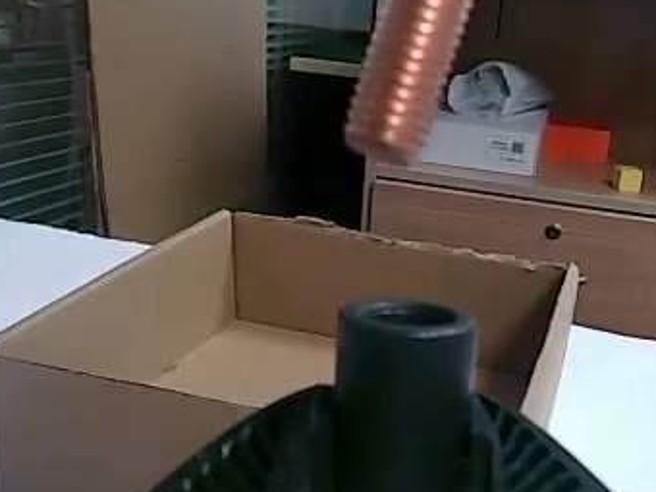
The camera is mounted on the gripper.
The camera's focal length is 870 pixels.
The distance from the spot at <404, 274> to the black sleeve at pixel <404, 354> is 0.266 meters.
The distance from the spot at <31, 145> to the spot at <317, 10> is 0.683 meters.
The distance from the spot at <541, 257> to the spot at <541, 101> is 0.293 meters.
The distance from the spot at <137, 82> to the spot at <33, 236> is 0.735 meters.
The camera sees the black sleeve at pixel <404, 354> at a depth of 0.117 meters.
